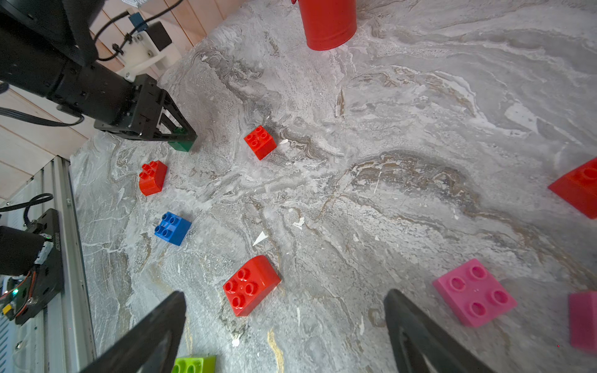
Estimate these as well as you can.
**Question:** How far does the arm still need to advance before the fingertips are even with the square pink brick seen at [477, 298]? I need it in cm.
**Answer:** 3.6

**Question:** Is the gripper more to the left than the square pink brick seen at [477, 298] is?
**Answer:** yep

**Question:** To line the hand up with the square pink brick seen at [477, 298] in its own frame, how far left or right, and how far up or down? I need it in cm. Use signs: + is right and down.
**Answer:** [13.4, 4.5]

